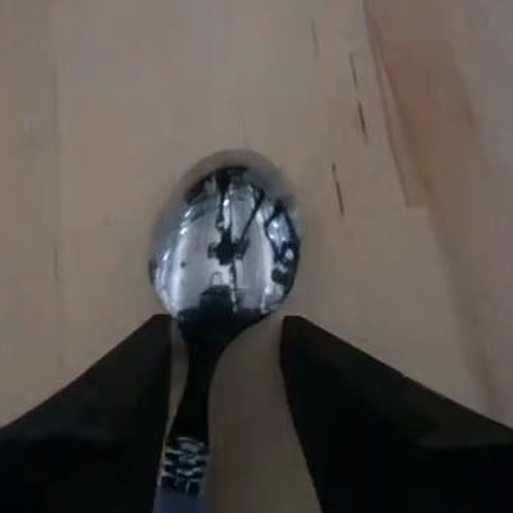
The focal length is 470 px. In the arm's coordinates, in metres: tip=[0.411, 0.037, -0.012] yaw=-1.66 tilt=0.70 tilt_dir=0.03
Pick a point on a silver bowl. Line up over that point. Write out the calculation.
Silver bowl: pixel (225, 256)
Spot straight below the gripper: (235, 342)
Gap right in the image ≈ -0.001 m
Gap up in the image ≈ 0.014 m
Image right, in the arm's axes = (cos(yaw), sin(yaw)) = (cos(-1.66), sin(-1.66)) = (-0.089, -0.996)
Image up, in the arm's axes = (-sin(yaw), cos(yaw)) = (0.996, -0.089)
Move = gap right · image right + gap up · image up = -0.001 · (-0.089, -0.996) + 0.014 · (0.996, -0.089) = (0.014, 0.000) m
Target = tip + move = (0.411, 0.037) + (0.014, 0.000) = (0.425, 0.037) m
Length of the move = √(0.014² + 0.000²) = 0.014 m
Lined up to begin with (within 0.02 m)? 0.014 < 0.02, so yes
